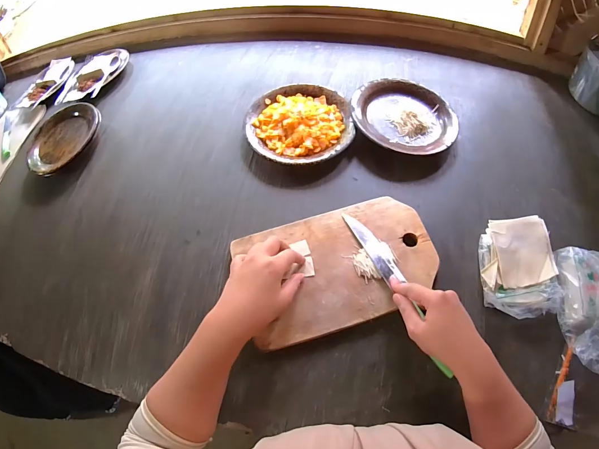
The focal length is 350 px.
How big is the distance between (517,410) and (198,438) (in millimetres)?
366

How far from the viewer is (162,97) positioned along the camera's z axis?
2.144 ft

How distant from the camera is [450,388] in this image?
372 mm

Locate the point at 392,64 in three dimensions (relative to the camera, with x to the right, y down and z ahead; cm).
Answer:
(19.8, -33.8, 66.6)

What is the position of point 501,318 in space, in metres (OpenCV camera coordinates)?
(0.284, 0.131, 0.416)

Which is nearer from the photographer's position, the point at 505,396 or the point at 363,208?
the point at 505,396

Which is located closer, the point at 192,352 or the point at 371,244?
the point at 192,352

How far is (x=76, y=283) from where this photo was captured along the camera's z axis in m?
0.475

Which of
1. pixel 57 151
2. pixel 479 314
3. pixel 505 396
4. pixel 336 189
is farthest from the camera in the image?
pixel 57 151

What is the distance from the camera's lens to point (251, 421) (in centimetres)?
37.9

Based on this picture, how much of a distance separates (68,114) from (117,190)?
10.89 inches

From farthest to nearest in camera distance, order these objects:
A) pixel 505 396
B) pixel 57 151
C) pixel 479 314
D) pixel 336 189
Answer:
1. pixel 57 151
2. pixel 336 189
3. pixel 479 314
4. pixel 505 396

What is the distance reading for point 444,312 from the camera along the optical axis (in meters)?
0.347

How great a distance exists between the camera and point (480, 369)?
318 millimetres

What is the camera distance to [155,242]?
50.0 cm

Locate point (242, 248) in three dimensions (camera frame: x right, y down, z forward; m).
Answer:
(-0.077, 0.032, 0.465)

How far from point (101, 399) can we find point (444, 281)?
149.5cm

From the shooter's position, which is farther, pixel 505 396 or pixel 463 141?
pixel 463 141

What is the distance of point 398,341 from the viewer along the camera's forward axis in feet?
1.347

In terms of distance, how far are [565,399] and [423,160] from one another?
44.4cm

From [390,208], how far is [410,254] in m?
0.074

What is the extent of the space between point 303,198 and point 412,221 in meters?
0.165

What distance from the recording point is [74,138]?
612 millimetres
